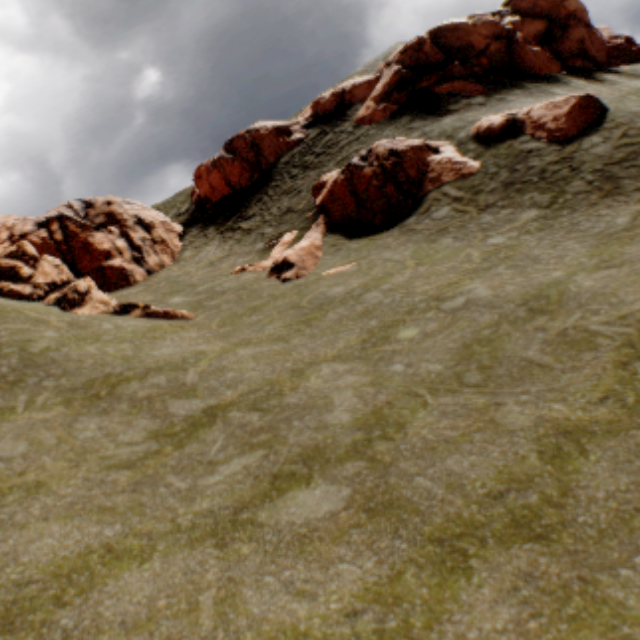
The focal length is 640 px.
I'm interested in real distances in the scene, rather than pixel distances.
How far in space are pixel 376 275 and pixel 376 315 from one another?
3.87 metres

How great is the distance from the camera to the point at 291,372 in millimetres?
16060

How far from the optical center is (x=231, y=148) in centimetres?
3974

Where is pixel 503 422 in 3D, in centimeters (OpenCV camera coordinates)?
(320, 168, 1235)

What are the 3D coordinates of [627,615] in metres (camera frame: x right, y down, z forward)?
(3.36, 3.16, 8.35)

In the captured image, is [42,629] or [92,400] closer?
[42,629]

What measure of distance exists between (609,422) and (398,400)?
3.84m

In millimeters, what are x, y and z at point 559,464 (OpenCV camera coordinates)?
(3616, 2075, 10913)

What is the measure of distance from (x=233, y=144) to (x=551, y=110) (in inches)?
811

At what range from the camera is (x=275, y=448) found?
12.9 metres

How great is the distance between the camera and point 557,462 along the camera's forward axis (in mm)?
10964

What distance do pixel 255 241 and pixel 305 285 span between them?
920 centimetres

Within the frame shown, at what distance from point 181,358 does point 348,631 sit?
1013 centimetres

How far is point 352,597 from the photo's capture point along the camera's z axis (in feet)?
30.2

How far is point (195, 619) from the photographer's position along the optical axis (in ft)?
29.0

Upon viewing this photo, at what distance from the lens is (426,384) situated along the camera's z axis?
14.2m

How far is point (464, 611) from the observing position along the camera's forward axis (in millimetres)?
8832

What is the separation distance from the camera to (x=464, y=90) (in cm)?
3245

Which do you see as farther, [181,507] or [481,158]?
[481,158]

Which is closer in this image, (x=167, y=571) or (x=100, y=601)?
(x=100, y=601)

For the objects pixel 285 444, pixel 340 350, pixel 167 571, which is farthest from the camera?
pixel 340 350

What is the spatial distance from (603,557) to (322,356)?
8558 mm

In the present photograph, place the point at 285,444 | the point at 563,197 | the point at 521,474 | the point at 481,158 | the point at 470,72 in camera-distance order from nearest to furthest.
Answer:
the point at 521,474 → the point at 285,444 → the point at 563,197 → the point at 481,158 → the point at 470,72
